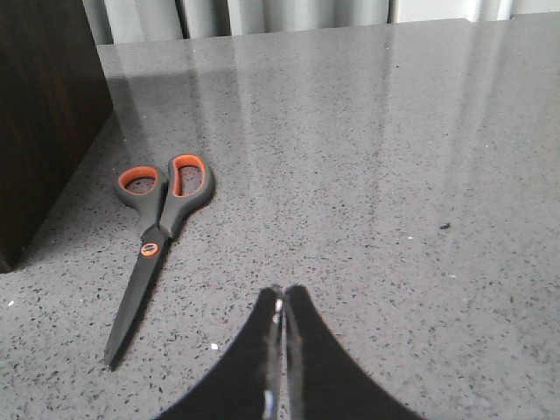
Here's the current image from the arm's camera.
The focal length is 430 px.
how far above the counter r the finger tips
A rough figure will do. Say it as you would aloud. One hundred millimetres
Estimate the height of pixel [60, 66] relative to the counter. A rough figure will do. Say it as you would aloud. Eighty-one millimetres
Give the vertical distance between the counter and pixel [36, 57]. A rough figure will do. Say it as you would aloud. Ninety-nine millimetres
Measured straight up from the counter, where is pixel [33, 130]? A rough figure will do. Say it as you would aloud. Fifty-nine millimetres
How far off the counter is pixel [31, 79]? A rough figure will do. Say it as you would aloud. Eighty-nine millimetres
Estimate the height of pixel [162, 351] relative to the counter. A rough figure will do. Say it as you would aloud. Zero millimetres
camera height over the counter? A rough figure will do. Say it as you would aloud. One hundred ninety-five millimetres
